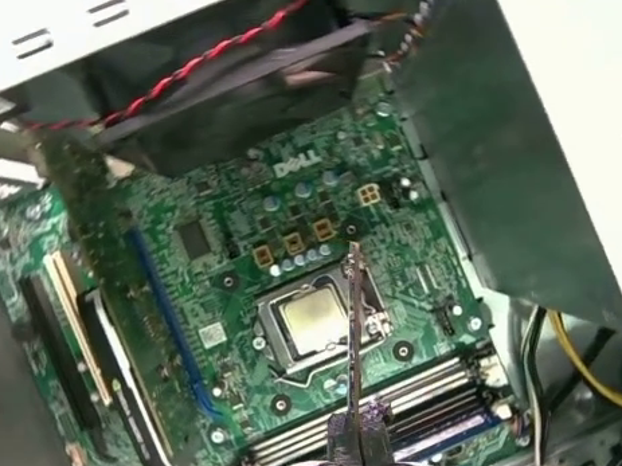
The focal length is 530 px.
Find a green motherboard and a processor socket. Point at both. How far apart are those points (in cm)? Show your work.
Green motherboard: pixel (212, 263), depth ~ 29.9 cm
Processor socket: pixel (302, 324), depth ~ 29.4 cm
Gap in the image plane ~ 6.0 cm
Depth gap = 29.9 - 29.4 = 0.5 cm
Straight-line distance = sqrt(gap in the image plane**2 + depth gap**2) = sqrt(6.0**2 + 0.5**2) = 6.0 cm
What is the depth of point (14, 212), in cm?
29.6
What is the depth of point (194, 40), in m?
0.156
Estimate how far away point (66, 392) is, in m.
0.286
